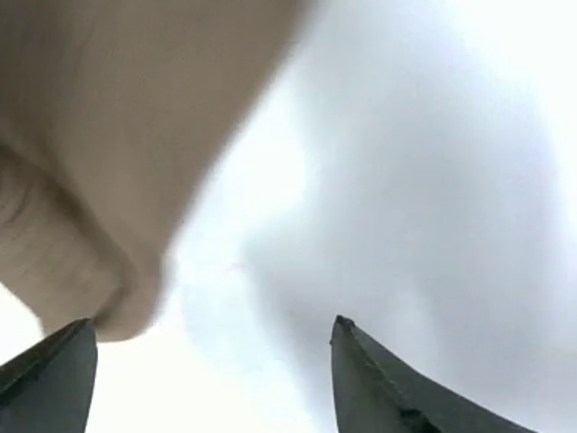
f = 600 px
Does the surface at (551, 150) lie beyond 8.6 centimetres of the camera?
Yes.
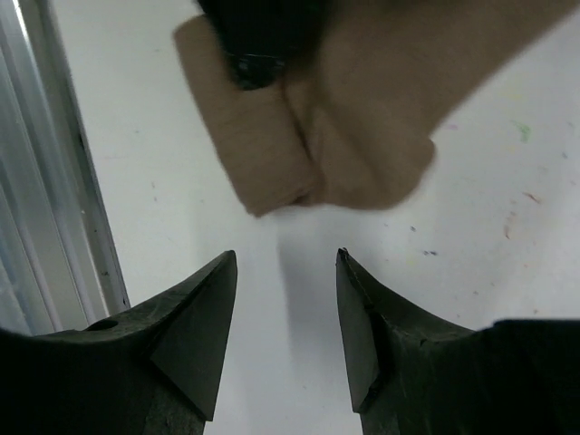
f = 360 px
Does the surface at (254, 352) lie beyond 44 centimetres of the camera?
No.
